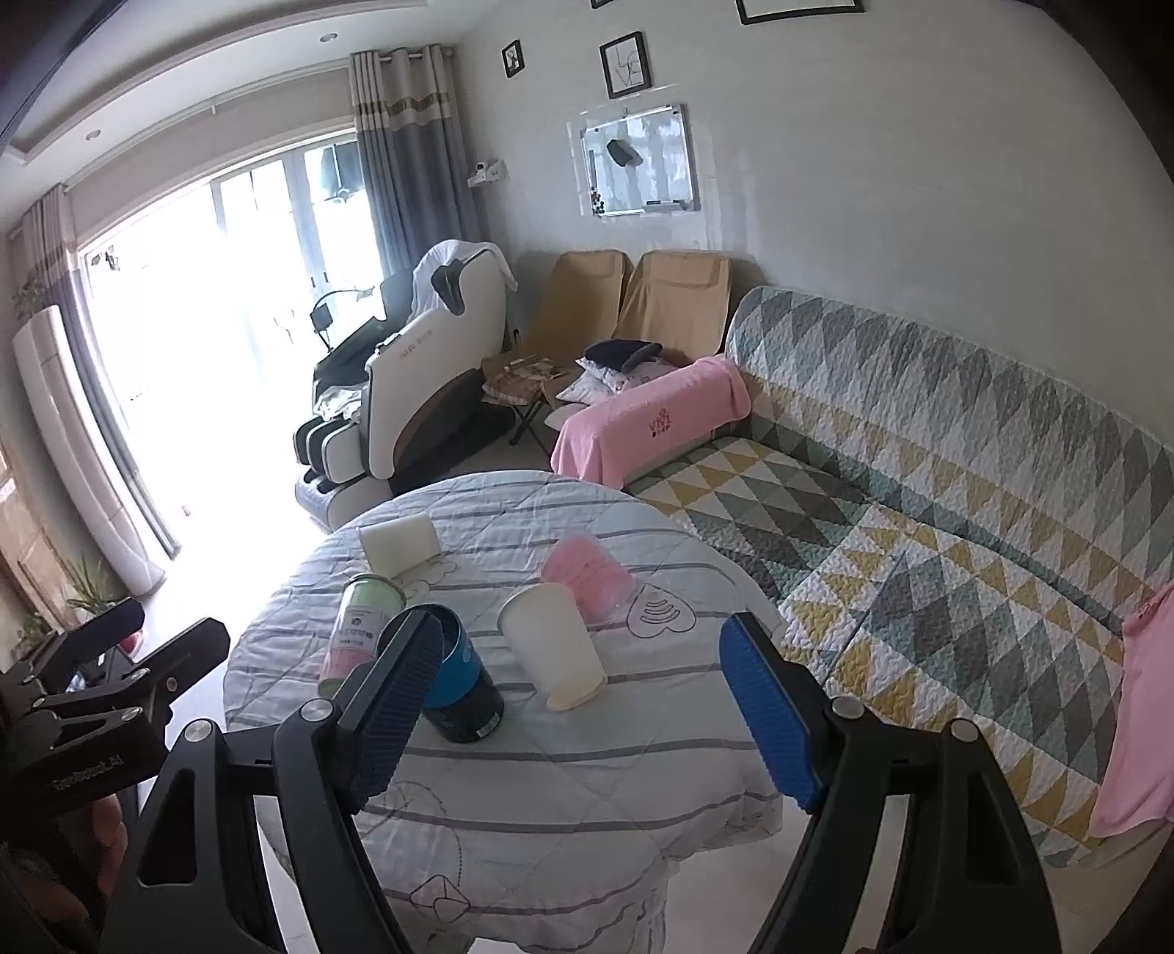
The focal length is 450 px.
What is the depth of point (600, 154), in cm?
151.6
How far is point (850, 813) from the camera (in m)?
0.049
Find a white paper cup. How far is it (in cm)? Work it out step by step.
Location: (540, 621)
Edge pixels: (523, 589), (588, 700)
Span in pixels = √((588 − 523)² + (700 − 589)²) = 129 px
Physical span ≈ 10.4 cm
Depth = focal length × physical span / span in pixels = 450 × 10.4 / 129 = 36.3 cm
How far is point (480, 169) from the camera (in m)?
2.108
